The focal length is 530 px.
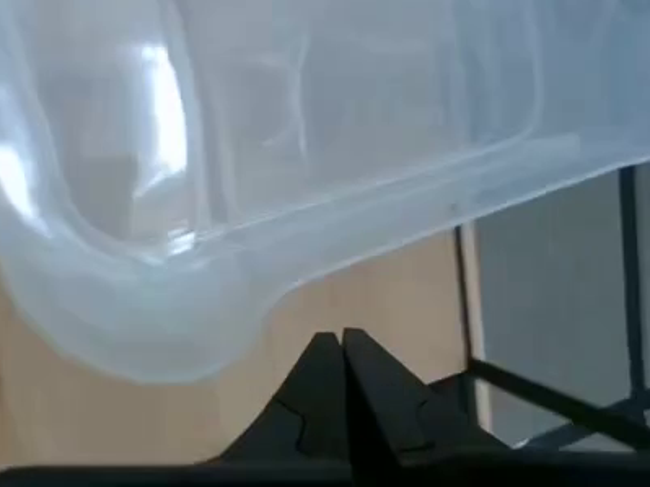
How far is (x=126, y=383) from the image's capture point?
0.196m

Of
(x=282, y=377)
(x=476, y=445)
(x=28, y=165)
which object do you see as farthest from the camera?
(x=282, y=377)

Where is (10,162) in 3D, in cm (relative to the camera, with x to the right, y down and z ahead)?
(-11.4, -3.0, 18.3)

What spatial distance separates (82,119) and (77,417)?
0.113 m

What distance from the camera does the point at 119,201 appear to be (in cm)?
19.9

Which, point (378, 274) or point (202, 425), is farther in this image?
point (378, 274)

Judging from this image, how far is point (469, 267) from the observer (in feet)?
0.907

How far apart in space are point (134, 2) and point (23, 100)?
5.6 centimetres

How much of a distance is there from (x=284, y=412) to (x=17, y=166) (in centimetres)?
16.4

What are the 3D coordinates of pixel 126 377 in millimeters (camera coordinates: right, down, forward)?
(-77, 52, 196)

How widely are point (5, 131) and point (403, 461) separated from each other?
188 mm

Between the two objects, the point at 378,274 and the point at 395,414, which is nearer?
the point at 395,414

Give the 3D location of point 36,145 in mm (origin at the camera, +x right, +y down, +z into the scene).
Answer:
(-106, -36, 187)

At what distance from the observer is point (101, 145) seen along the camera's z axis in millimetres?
198

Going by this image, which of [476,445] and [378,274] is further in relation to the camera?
[378,274]

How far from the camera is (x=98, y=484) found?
0.034m

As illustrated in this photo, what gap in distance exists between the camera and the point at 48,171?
188mm

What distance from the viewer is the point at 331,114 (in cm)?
23.0

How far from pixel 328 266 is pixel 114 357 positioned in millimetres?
97

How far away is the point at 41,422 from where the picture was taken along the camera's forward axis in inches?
7.18

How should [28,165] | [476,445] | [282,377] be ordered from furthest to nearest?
[282,377]
[28,165]
[476,445]

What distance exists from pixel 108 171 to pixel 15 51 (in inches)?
2.07

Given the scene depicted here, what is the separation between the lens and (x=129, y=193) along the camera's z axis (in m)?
0.201
